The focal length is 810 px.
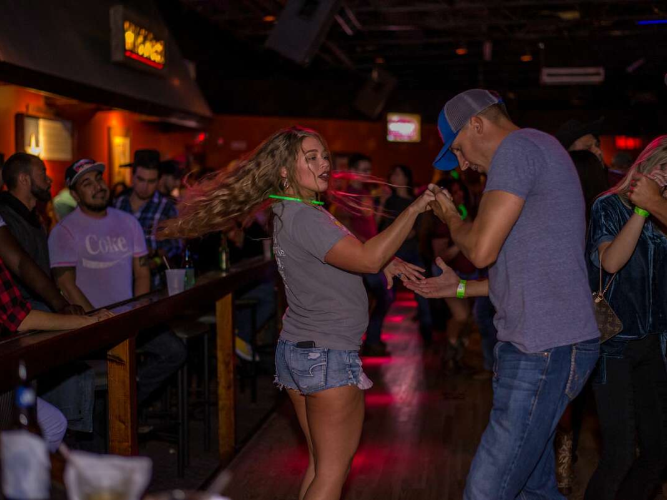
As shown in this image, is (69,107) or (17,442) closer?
(17,442)

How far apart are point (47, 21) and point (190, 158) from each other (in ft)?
20.8

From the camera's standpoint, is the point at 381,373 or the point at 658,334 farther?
the point at 381,373

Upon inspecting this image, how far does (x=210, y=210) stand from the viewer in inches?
115

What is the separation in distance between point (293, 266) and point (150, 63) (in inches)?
297

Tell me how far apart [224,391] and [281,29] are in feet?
18.4

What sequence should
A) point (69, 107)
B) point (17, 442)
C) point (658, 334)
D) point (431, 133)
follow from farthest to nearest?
point (431, 133)
point (69, 107)
point (658, 334)
point (17, 442)

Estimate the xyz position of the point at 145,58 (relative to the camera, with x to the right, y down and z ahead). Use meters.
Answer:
(-2.19, -2.23, 9.44)

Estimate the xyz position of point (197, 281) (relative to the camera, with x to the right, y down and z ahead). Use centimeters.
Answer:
(-76, 18, 450)

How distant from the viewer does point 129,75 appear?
30.0ft

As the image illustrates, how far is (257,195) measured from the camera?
2852 mm

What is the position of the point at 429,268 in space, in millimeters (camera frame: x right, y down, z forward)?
(1037, 196, 8766)

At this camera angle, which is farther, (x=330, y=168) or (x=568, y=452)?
(x=568, y=452)

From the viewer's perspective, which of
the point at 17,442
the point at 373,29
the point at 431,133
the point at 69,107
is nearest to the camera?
the point at 17,442

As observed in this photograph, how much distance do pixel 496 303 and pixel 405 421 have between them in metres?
3.06

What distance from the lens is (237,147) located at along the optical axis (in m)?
16.8

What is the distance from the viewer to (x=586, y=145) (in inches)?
161

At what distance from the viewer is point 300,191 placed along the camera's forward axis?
279cm

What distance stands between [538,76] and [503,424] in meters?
18.2

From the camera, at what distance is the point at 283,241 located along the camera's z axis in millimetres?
2686

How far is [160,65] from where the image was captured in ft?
32.7

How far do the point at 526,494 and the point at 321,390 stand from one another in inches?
28.6

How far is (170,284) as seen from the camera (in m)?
4.15
